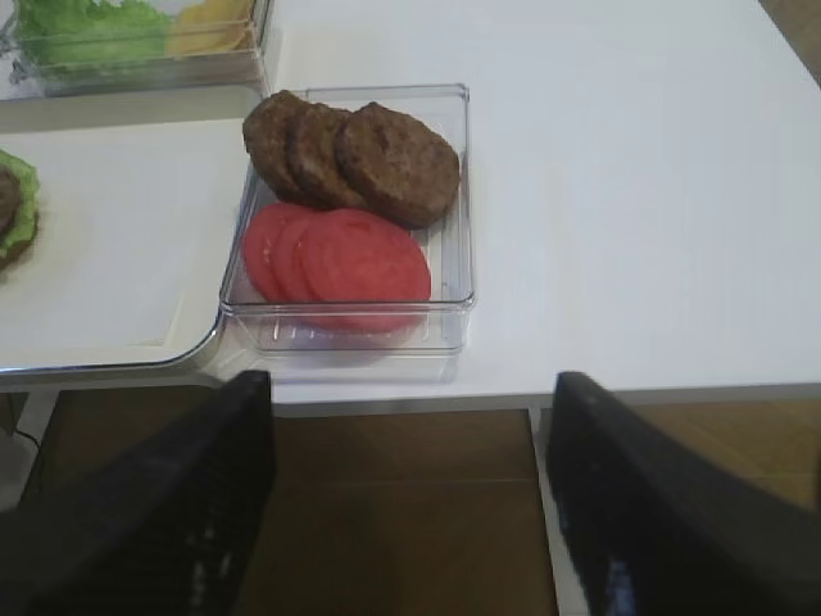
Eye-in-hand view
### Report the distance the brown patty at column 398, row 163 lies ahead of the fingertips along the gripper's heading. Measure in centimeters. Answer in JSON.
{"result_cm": 29.7}

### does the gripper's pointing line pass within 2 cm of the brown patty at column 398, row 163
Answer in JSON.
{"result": true}

